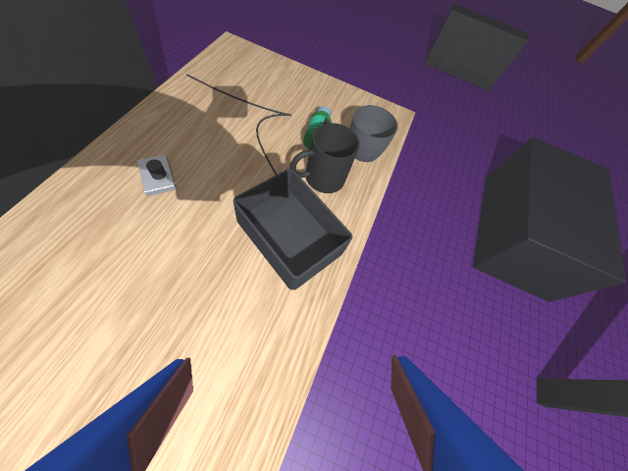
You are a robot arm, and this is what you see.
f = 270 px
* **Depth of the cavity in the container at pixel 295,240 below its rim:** 53 millimetres
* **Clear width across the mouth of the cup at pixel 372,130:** 82 millimetres
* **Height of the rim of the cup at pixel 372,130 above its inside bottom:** 66 millimetres
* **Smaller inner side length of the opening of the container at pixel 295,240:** 105 millimetres
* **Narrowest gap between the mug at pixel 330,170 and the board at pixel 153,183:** 192 millimetres
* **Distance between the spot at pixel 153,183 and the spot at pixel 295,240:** 249 millimetres
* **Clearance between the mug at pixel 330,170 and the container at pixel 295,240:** 6 millimetres
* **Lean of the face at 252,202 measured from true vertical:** 1°
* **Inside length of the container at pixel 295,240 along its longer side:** 149 millimetres
